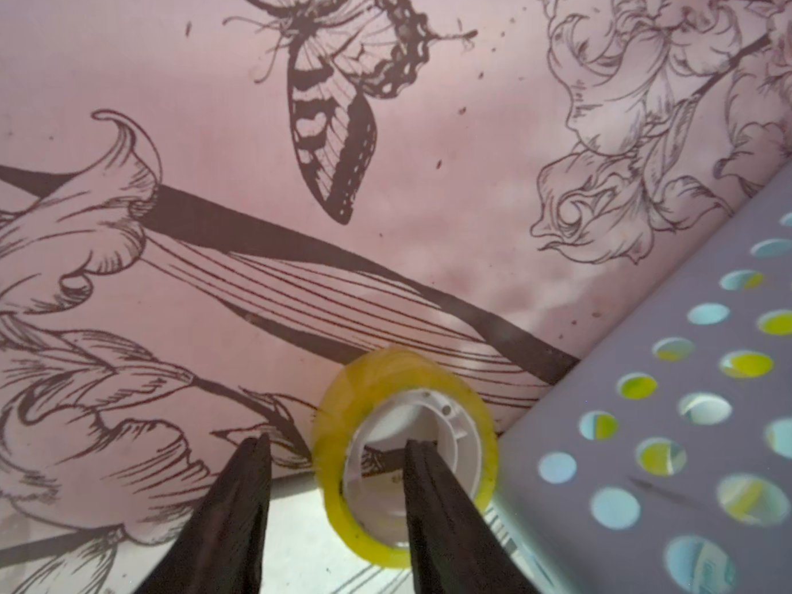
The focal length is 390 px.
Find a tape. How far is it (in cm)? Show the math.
Location: (394, 398)
Endpoints: (325, 505), (475, 393)
Size in the image = sqrt((475 - 325)**2 + (505 - 393)**2) = 187 px
True size ~ 4.4 cm
Depth = focal length * true size / size in the image = 390 * 4.4 / 187 = 9.2 cm
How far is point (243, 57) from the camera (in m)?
0.10
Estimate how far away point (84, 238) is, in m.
0.09
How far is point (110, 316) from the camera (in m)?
0.09
